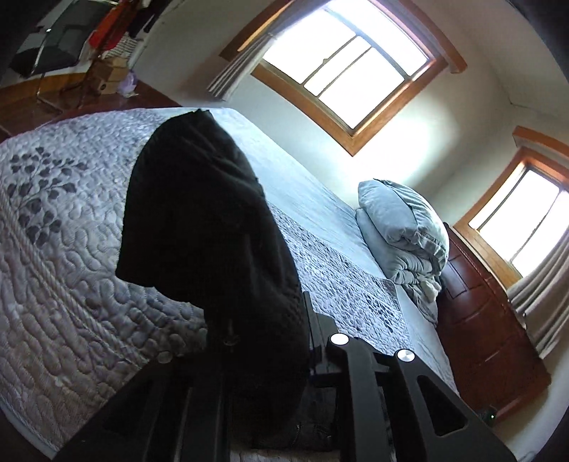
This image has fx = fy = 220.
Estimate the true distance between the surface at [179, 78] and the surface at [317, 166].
169.1 centimetres.
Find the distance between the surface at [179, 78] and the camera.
152.1 centimetres.
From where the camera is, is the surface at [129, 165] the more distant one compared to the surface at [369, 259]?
No.
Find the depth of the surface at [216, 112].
104.1 centimetres.
